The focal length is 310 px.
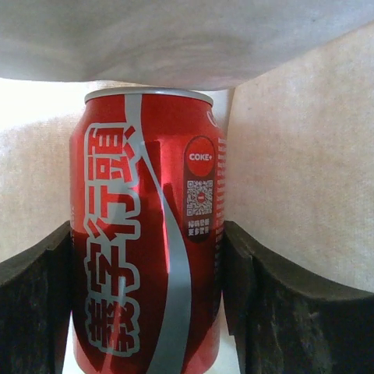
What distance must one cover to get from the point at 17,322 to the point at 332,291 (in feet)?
0.246

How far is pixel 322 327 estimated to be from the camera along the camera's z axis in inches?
2.25

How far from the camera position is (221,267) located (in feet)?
0.404

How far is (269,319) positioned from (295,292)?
0.018 metres

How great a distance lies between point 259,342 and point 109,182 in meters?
0.066

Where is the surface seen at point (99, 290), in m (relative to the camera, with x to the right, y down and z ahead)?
(-0.030, 0.035, 0.103)

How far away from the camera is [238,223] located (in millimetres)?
151

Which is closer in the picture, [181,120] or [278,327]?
[278,327]

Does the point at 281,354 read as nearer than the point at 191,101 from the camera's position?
Yes

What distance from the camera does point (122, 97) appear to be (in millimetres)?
102

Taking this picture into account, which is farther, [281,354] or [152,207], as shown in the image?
[152,207]

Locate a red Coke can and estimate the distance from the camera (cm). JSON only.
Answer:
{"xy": [144, 234], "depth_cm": 10.1}

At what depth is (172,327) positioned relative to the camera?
105mm

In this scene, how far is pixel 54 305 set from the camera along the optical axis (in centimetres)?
9.9

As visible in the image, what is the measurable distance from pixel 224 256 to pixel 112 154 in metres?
0.062

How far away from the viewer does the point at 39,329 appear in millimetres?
86

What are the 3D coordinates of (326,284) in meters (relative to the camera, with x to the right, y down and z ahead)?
(0.033, 0.023, 0.075)

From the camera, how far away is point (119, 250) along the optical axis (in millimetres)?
101
